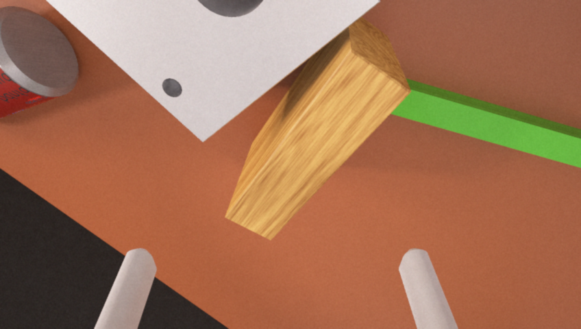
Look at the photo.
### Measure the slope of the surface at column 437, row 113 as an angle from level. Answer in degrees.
0 deg

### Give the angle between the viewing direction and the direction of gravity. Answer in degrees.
37 deg

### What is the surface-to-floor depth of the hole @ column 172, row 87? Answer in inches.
0.5 inches

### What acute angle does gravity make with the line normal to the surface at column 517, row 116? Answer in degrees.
90 deg

